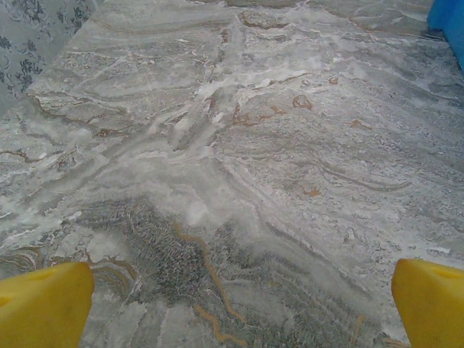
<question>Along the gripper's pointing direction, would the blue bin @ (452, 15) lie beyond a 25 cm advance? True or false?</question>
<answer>False</answer>
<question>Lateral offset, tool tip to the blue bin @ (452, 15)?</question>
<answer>Looks like 16.7 cm right.</answer>
